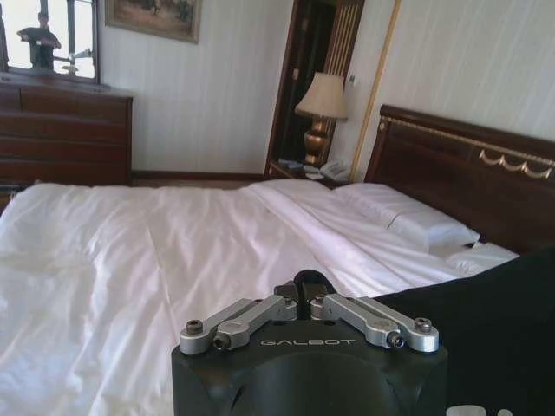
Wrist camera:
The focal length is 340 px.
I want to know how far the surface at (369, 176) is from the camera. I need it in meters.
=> About 2.50 m
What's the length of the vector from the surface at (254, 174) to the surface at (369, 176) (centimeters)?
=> About 185 cm
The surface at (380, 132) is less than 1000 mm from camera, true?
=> Nope
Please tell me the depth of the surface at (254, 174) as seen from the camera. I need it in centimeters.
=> About 408 cm
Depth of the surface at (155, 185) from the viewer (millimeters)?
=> About 3394 mm
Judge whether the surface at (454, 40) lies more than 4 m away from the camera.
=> Nope
